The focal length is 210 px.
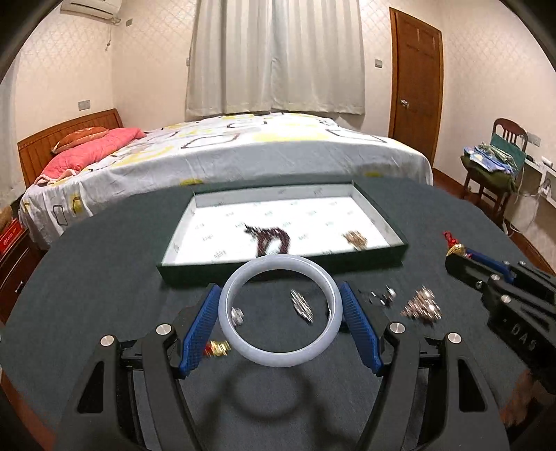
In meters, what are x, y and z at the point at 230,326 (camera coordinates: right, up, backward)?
(-0.027, -0.050, -0.104)

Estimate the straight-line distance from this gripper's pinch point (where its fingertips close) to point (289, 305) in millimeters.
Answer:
104

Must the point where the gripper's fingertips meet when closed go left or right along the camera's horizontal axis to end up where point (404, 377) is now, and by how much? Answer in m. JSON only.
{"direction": "right", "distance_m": 0.039}

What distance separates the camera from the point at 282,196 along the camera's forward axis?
0.420 metres

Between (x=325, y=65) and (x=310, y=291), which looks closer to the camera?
(x=310, y=291)

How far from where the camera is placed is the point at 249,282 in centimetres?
24.9

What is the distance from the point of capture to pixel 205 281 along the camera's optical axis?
0.801 feet

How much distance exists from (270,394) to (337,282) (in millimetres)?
152

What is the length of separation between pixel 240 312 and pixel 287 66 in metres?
1.980

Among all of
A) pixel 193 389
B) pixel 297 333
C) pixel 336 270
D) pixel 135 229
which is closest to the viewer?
pixel 193 389

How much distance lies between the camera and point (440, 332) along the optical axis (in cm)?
17.2

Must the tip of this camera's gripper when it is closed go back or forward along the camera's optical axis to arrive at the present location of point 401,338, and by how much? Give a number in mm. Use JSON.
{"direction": "back", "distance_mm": 66}

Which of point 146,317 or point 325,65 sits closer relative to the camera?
point 146,317

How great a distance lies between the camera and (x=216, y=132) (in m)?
0.921

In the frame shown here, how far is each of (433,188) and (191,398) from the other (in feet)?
2.404

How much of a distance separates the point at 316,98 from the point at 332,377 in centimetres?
202.4

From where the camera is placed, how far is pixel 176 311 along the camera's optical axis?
0.214 m

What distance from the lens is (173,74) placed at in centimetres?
141.3

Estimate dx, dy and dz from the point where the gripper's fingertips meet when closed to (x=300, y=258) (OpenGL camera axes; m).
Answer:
(0.012, 0.019, 0.000)

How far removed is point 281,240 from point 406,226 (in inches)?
9.46

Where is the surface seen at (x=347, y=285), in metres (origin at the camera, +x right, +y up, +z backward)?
(0.036, -0.029, -0.111)

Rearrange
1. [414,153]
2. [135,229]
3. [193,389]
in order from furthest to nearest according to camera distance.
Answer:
1. [414,153]
2. [135,229]
3. [193,389]

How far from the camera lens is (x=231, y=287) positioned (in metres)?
0.119

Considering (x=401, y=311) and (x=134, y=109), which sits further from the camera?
(x=134, y=109)

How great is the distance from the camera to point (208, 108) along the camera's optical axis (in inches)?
64.24

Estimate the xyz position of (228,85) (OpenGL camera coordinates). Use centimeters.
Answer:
(-46.3, 128.8, -150.3)

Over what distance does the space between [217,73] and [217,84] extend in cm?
10.6
